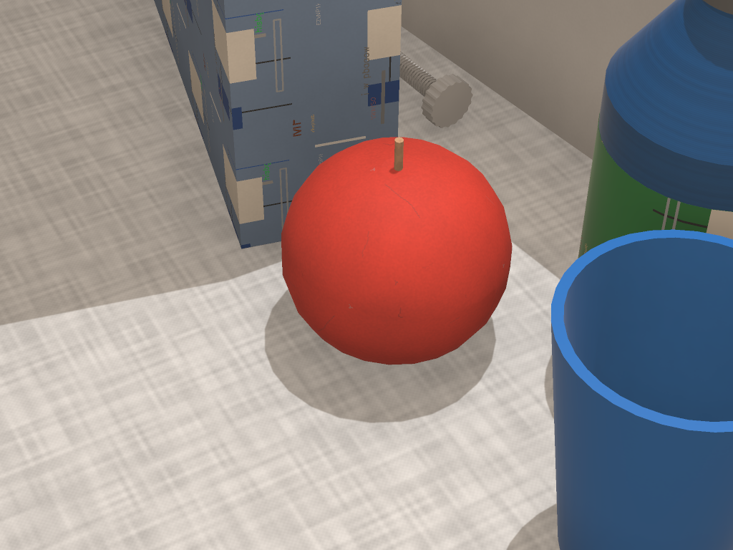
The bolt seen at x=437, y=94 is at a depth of 51.6 cm.
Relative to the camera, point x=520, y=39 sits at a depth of 51.9 cm.
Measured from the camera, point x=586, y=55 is 49.4 cm away.
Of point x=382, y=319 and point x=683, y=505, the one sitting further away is point x=382, y=319.
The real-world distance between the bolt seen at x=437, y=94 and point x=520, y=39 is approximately 3.6 cm.
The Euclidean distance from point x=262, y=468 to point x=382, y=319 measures 5.6 cm.
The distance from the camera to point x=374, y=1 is 42.8 cm.
